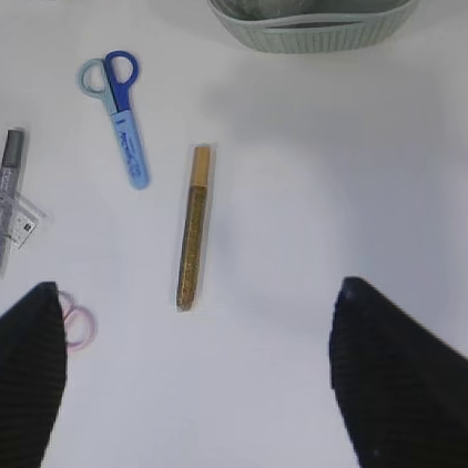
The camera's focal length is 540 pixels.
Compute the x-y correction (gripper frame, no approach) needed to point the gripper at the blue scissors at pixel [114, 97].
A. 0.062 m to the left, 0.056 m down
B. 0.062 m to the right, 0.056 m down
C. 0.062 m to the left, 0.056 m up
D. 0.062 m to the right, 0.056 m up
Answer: A.
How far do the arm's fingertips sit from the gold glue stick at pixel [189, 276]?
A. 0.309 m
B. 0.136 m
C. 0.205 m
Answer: A.
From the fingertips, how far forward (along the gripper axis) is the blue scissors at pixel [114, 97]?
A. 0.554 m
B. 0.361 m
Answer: B.
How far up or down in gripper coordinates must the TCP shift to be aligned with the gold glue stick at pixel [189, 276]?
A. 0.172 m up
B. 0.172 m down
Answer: B.
